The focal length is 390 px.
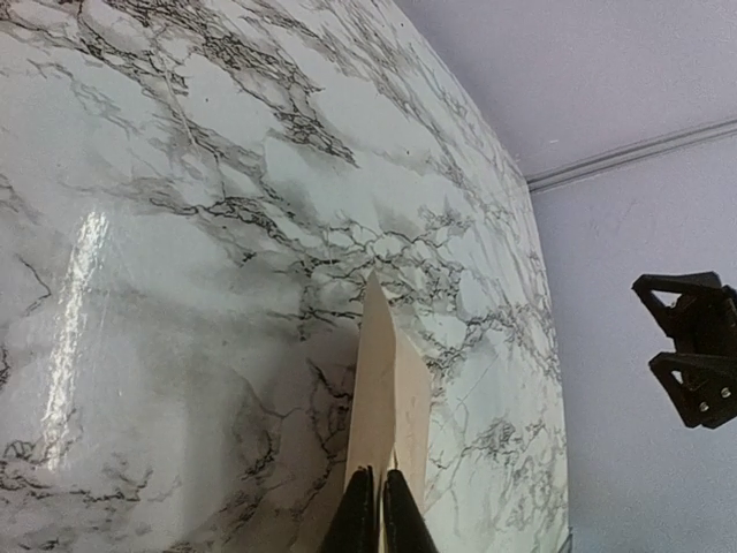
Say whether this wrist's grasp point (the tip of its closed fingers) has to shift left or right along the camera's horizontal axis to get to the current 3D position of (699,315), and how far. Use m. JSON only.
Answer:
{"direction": "right", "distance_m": 0.262}

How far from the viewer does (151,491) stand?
100mm

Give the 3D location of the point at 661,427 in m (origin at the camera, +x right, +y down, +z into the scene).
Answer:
(0.503, 0.252, 0.526)

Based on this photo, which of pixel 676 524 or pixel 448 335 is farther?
pixel 676 524

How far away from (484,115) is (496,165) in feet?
0.40

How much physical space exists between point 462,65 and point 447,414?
51.3 centimetres

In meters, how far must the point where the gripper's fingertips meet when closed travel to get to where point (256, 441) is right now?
0.07

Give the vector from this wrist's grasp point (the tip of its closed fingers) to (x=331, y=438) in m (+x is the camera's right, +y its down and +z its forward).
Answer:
(-0.022, 0.018, 0.077)

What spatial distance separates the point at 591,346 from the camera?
0.65m

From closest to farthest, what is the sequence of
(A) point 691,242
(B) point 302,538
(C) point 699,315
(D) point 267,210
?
(B) point 302,538
(D) point 267,210
(C) point 699,315
(A) point 691,242

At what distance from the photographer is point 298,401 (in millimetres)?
161

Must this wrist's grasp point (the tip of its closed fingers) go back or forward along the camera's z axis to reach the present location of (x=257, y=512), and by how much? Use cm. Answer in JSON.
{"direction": "forward", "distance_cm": 3.6}

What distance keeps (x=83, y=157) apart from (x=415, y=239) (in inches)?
8.64

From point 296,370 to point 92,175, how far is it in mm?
114

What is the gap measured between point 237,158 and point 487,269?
0.30 metres

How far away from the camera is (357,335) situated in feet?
0.67

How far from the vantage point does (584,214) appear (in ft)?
2.41

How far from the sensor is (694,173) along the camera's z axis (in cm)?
59.4

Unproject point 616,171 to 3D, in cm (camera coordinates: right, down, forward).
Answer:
(52.3, -24.6, 71.0)

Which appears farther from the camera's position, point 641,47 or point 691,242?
point 691,242

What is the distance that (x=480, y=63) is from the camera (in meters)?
0.53

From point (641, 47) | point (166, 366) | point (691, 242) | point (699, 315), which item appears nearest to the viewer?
point (166, 366)

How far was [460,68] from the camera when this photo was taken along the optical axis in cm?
53.6

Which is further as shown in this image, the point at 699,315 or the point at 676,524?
the point at 676,524

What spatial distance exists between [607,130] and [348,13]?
604mm

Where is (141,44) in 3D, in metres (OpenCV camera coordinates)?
(-0.103, -0.105, 0.126)

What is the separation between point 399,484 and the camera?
0.268 feet
